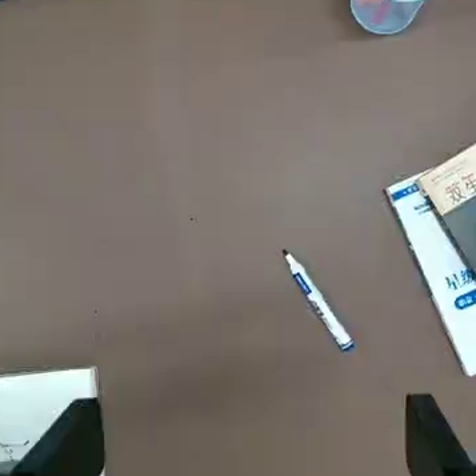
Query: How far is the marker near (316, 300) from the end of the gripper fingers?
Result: 44.4 cm
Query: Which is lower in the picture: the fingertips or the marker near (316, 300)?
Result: the fingertips
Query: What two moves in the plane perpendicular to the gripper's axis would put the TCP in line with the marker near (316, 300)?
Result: 4.1 cm to the right / 9.1 cm down
